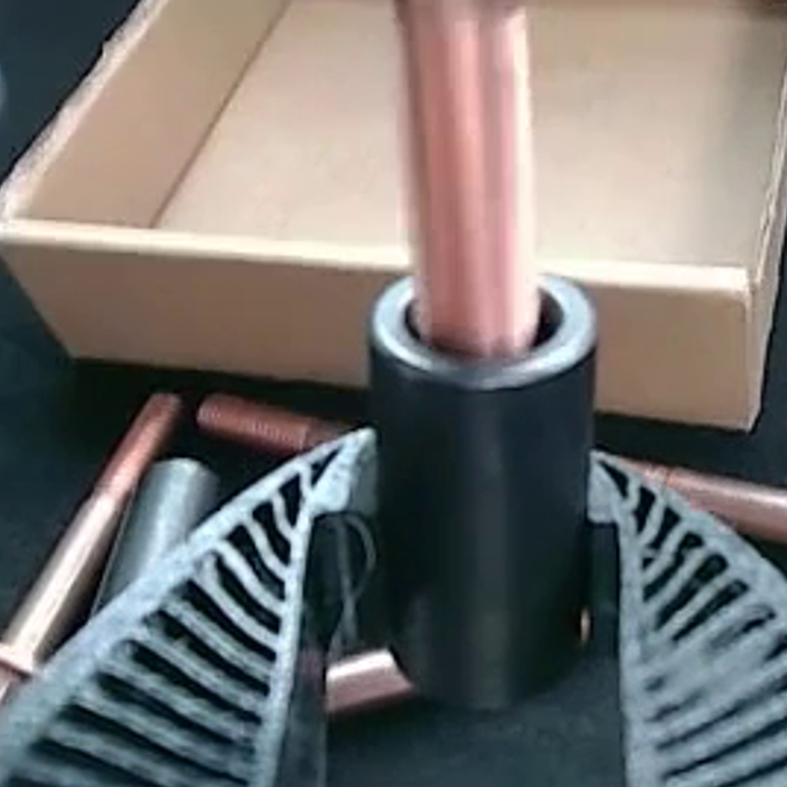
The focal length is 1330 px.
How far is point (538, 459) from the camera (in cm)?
11.0
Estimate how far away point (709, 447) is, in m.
0.272
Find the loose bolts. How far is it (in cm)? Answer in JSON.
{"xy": [759, 512], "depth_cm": 24.6}
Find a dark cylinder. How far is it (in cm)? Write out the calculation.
Position in the image: (160, 518)
Endpoints: (103, 575), (203, 464)
Size in pixels = sqrt((203 - 103)^2 + (575 - 464)^2) = 149 px
True size: about 2.7 cm
Distance from the camera = focal length * true size / size in pixels = 1330 * 2.7 / 149 = 24.1 cm
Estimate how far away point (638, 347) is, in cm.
25.5
